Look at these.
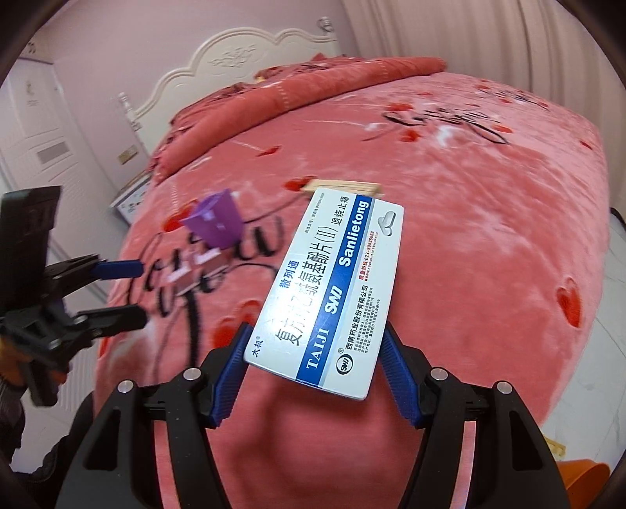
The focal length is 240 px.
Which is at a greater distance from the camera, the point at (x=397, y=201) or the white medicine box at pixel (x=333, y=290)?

The point at (x=397, y=201) is the farther one.

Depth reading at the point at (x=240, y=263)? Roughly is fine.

Maybe 25 centimetres.

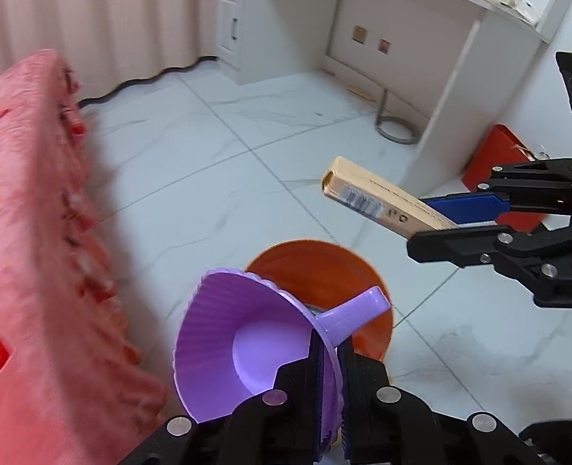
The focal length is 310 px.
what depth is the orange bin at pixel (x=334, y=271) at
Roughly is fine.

Approximately 49 centimetres.

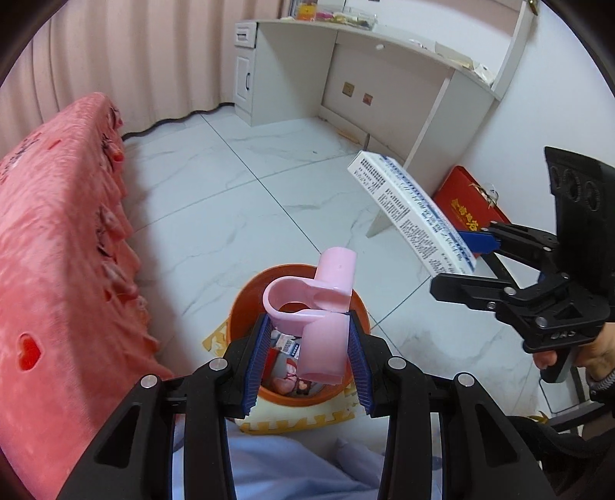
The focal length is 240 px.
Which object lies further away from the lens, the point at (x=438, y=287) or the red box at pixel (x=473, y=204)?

The red box at pixel (x=473, y=204) is the more distant one.

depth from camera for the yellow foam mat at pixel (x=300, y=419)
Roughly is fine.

About 49 centimetres from the camera.

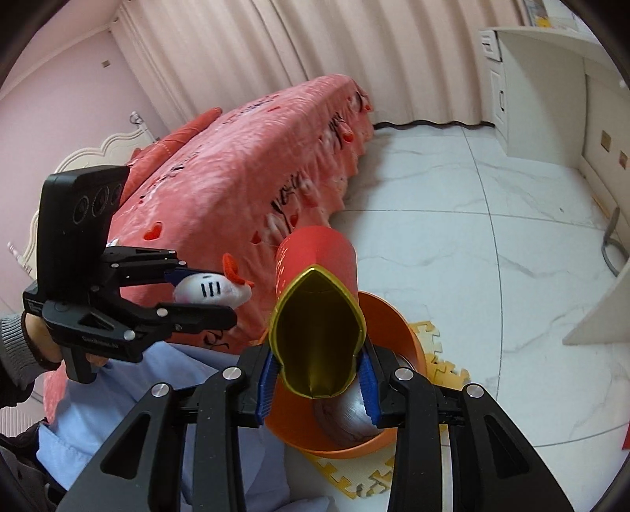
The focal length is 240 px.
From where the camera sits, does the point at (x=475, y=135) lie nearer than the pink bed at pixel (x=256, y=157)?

no

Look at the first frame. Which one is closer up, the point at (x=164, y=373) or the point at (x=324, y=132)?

The point at (x=164, y=373) is nearer.

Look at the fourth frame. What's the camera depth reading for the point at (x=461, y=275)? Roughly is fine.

It's 65 centimetres away.

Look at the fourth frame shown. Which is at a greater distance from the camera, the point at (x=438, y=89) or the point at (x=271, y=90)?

The point at (x=271, y=90) is further.

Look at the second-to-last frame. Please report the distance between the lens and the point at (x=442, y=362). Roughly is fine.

The depth is 69 centimetres.

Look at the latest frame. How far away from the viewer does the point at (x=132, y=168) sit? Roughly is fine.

Roughly 102 centimetres.

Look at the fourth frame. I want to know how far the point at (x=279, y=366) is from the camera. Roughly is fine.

It's roughly 10 centimetres from the lens.

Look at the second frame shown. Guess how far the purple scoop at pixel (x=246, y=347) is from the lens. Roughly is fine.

About 14 centimetres.

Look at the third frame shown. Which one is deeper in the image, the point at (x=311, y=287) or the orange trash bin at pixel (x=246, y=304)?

The orange trash bin at pixel (x=246, y=304) is further away.

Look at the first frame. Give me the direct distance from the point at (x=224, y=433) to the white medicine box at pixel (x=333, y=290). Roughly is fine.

The distance is about 13 centimetres.

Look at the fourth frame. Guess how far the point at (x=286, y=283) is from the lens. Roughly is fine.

10 centimetres or so.

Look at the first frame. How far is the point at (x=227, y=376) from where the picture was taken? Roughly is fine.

8 centimetres or so.

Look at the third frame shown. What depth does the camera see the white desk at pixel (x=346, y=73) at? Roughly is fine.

Somewhere near 113 centimetres.

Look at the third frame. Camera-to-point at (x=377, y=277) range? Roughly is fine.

I'd estimate 83 centimetres.

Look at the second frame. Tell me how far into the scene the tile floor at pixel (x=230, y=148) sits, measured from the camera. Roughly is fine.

Its depth is about 112 centimetres.

